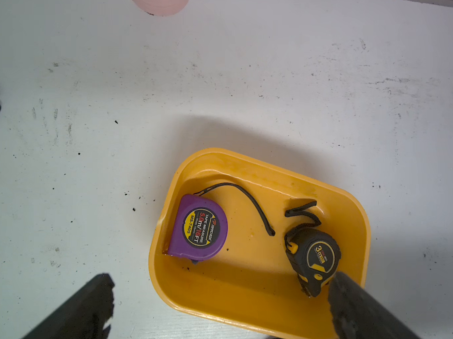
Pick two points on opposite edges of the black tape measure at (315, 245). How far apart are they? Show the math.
True size ~ 6.4 cm
Edges: (288, 259), (332, 238)
Size in the image = sqrt((332 - 288)**2 + (259 - 238)**2) = 49 px
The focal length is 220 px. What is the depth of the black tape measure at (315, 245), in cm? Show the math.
Depth = focal length * true size / size in the image = 220 * 6.4 / 49 = 28.7 cm
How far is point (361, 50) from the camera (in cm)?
38.8
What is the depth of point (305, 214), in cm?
32.4
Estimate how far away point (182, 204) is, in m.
0.273
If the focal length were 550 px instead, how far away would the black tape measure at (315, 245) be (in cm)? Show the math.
Depth = focal length * true size / size in the image = 550 * 6.4 / 49 = 71.8 cm
